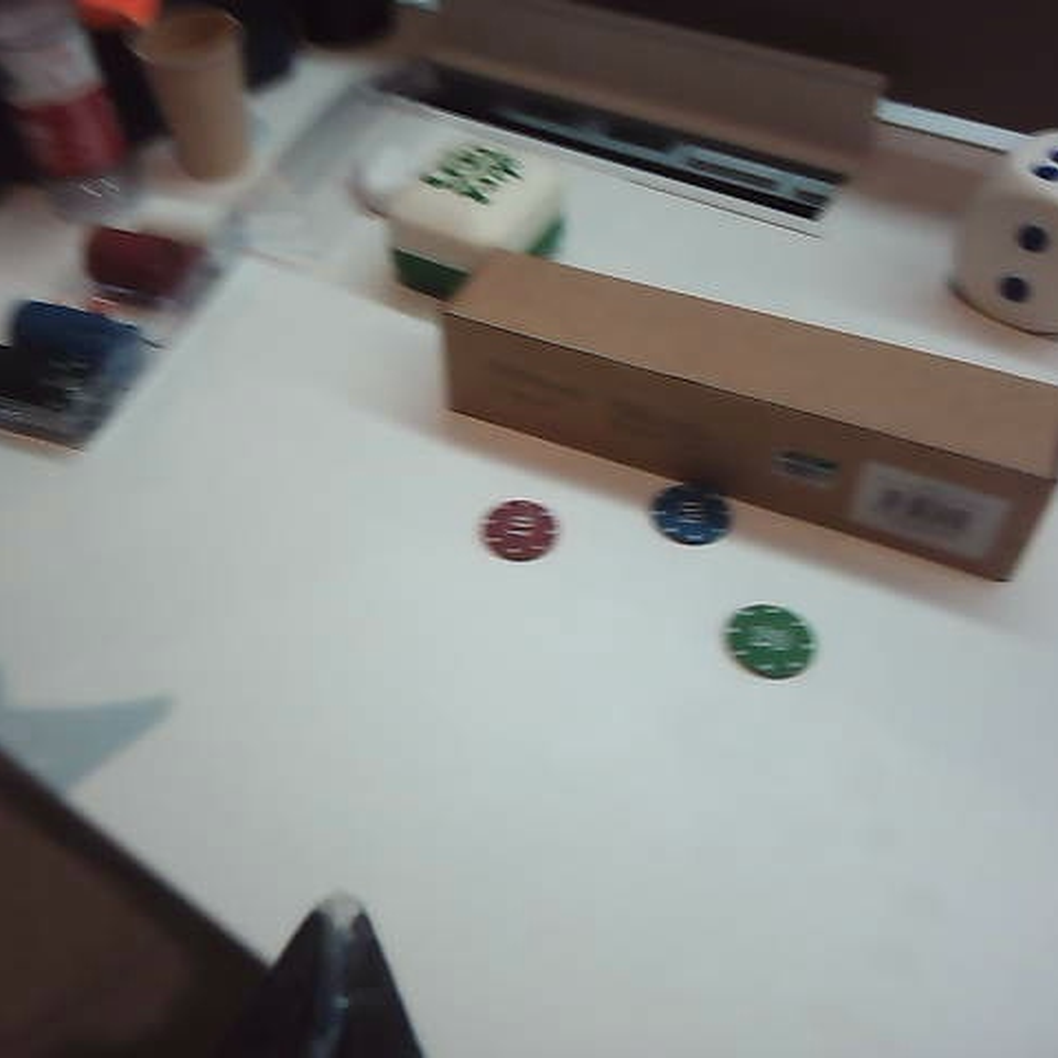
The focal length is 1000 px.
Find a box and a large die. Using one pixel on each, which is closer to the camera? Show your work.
Box: at (920, 452), depth ≈ 44.0 cm
Large die: at (1043, 225), depth ≈ 53.3 cm
Depths: 44.0 < 53.3
Answer: box
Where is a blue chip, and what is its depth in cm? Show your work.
Position in the image: (691, 516)
Edges: (653, 514), (730, 514)
Apparent size = 730 - 653 = 77 px
Real size ≈ 3.8 cm
Depth = focal length · real size / apparent size = 1000 · 3.8 / 77 = 49.4 cm
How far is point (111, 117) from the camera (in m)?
0.688
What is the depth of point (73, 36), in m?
0.636
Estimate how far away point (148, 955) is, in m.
1.066
